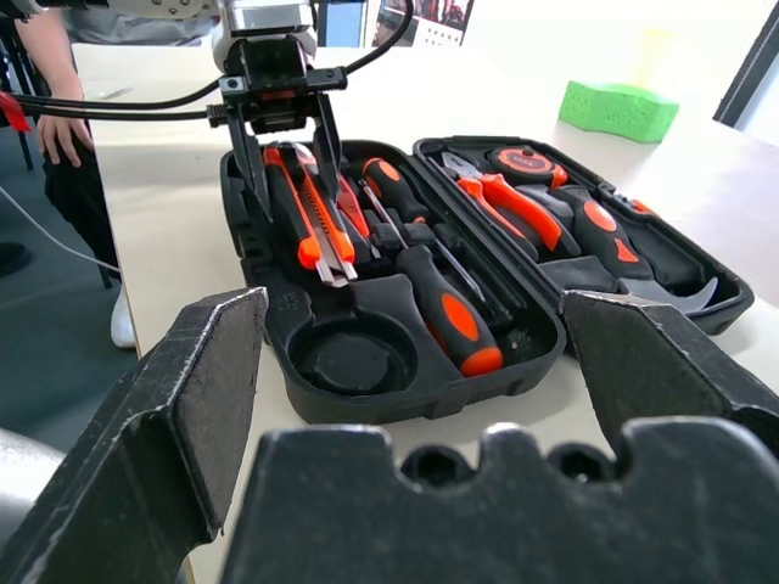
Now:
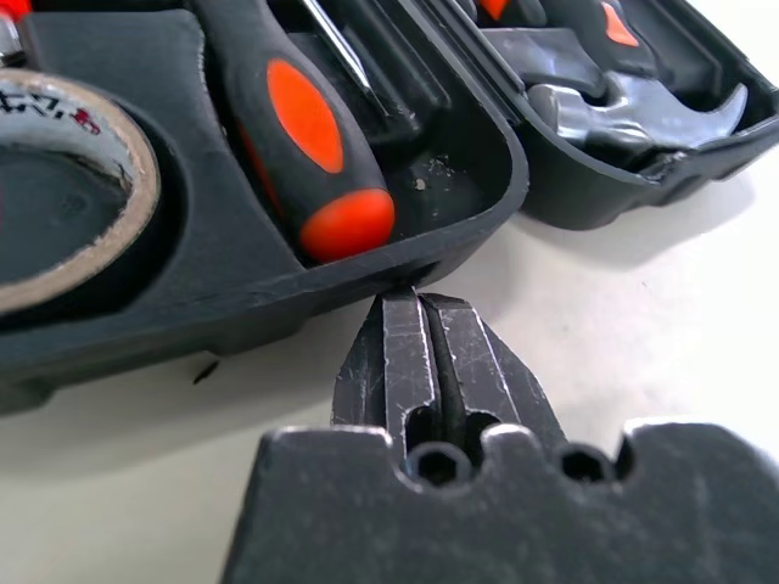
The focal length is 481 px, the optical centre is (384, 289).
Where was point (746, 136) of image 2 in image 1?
[722, 316]
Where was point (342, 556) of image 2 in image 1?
on the gripper
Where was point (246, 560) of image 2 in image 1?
on the gripper
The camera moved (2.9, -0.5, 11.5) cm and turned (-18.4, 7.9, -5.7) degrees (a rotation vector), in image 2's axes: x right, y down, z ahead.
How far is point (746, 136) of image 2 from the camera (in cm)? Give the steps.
Same point in image 1: (722, 316)
Lens distortion: small
With the camera's turn undone = (722, 316) rotated by (18.4, -7.9, 5.7) degrees = (641, 192)
Disparity in x = 641 - 746 = -105 px
Pixels from centre = 641 - 384 = 257 px
Depth = (focal length × move right - pixels from centre × move ahead) / disparity = (481 × 2.9 - 257 × 11.5) / (-105) = (1394.9 - 2955.5) / (-105) = -1560.6 / (-105) = 14.9 cm
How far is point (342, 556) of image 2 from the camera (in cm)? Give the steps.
Same point in image 1: it moves with the camera, so can't triangulate
Depth by eye ≈ 4.1 cm
